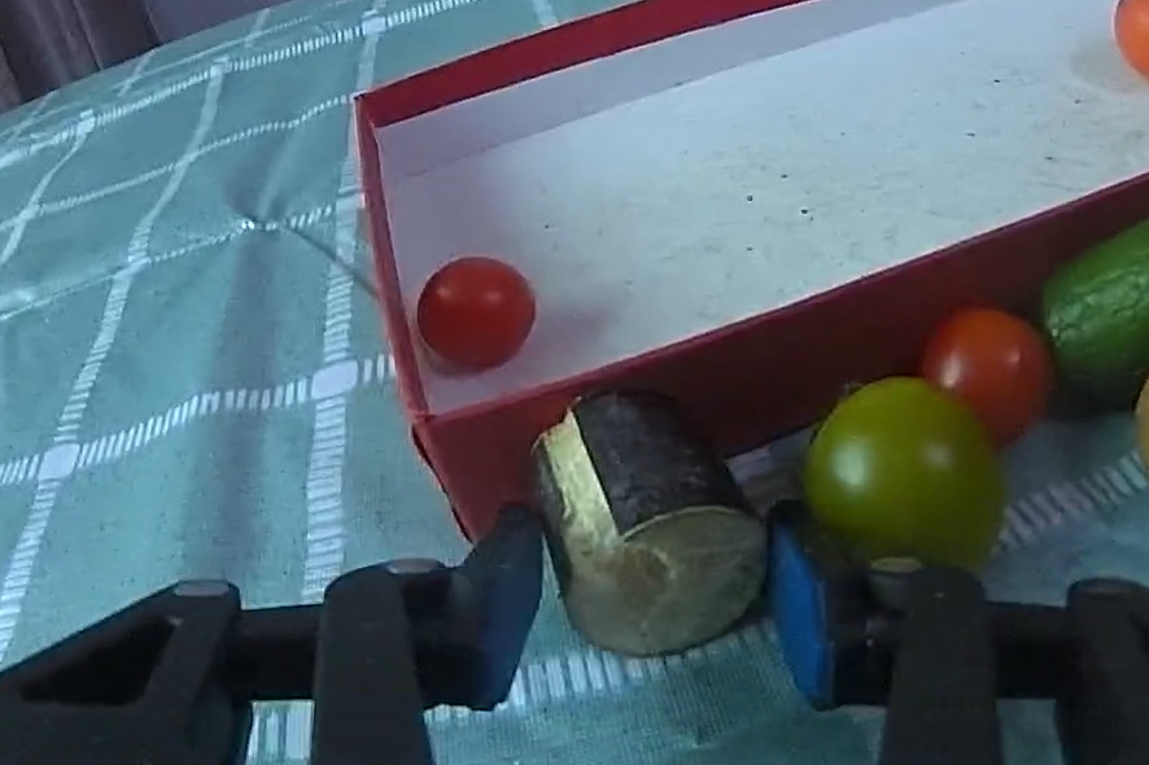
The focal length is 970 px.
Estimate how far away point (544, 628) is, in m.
0.165
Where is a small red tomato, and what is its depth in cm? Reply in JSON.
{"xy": [479, 302], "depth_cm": 22.1}
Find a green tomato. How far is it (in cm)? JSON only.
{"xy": [904, 472], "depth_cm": 14.5}
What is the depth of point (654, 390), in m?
0.171
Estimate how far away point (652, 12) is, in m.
0.339
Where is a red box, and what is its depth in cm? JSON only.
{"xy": [933, 114], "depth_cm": 29.5}
